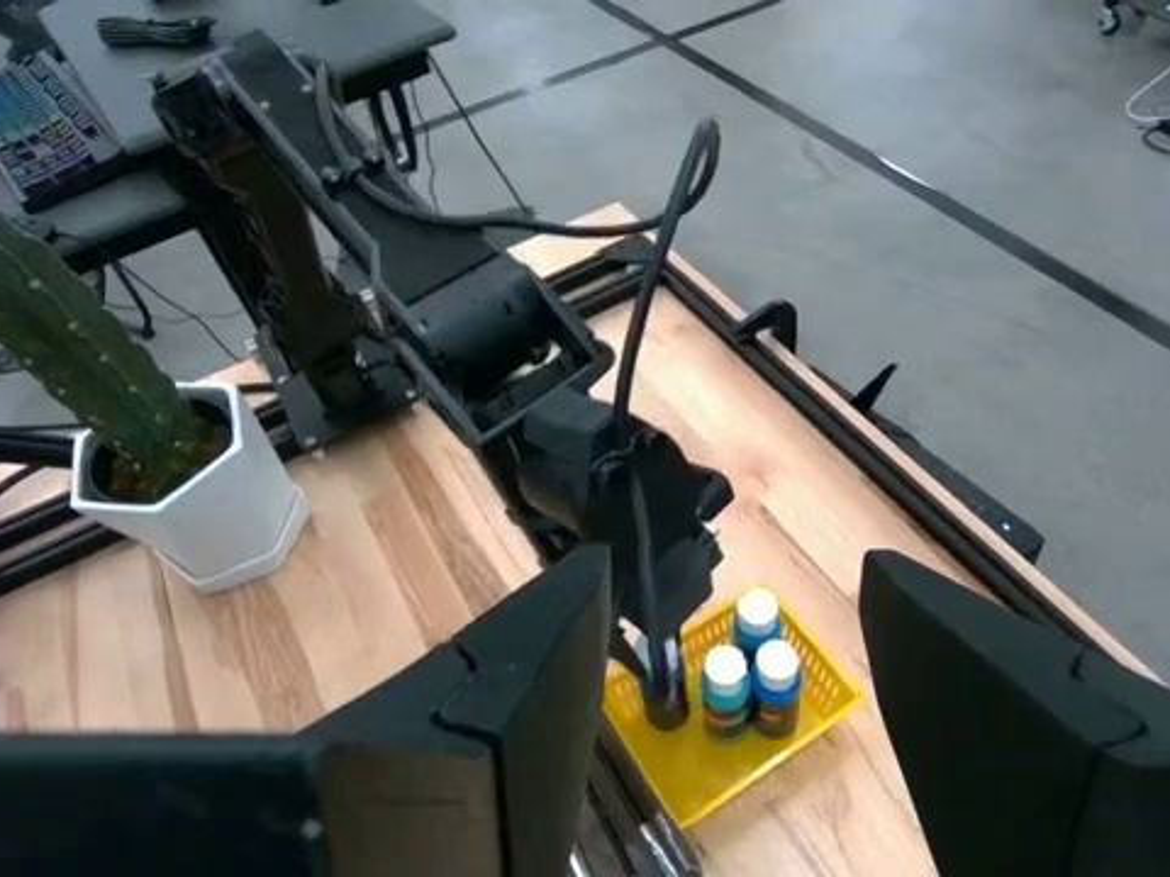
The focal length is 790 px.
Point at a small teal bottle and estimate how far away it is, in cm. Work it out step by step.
Location: (756, 612)
Edges: (734, 641), (777, 601)
Apparent size = √((777 - 734)² + (641 - 601)²) = 59 px
True size ≈ 4.1 cm
Depth = focal length · true size / apparent size = 790 · 4.1 / 59 = 54.9 cm
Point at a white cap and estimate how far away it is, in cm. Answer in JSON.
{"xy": [773, 656], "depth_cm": 51.0}
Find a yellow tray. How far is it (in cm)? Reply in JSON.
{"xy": [698, 768], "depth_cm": 55.4}
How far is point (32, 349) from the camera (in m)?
0.516
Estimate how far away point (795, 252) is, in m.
2.387
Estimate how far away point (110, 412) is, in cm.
56.8
